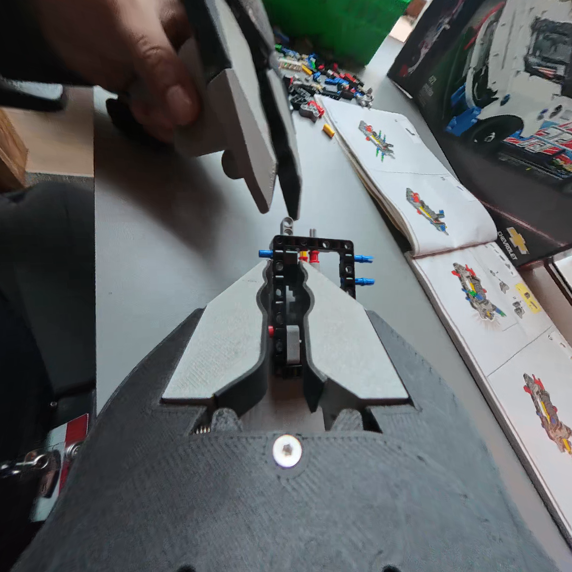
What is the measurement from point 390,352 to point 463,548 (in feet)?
0.147

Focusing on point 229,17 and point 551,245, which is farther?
point 551,245

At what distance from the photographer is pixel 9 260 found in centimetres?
21.9

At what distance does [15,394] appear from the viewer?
153mm

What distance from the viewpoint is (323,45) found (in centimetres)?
40.6

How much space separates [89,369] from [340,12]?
0.579 m

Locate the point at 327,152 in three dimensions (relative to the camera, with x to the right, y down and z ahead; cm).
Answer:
(5.0, -16.3, 29.3)

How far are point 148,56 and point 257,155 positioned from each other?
0.076 meters

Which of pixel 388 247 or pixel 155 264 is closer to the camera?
pixel 155 264

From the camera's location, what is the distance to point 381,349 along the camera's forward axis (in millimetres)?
79

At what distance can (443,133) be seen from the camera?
0.421 m

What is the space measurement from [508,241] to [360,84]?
0.338 m

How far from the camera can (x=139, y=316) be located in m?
0.145

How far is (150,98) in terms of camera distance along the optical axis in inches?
6.15

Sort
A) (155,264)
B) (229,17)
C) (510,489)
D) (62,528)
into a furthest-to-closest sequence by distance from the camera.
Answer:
(510,489), (155,264), (229,17), (62,528)

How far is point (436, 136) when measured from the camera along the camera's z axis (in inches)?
17.03

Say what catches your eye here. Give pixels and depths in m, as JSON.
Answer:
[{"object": "green bin", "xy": [334, 25], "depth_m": 0.383}, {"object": "grey table", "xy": [172, 264], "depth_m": 0.166}]

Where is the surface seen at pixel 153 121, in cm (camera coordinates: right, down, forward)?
(-9.1, -11.3, 16.5)
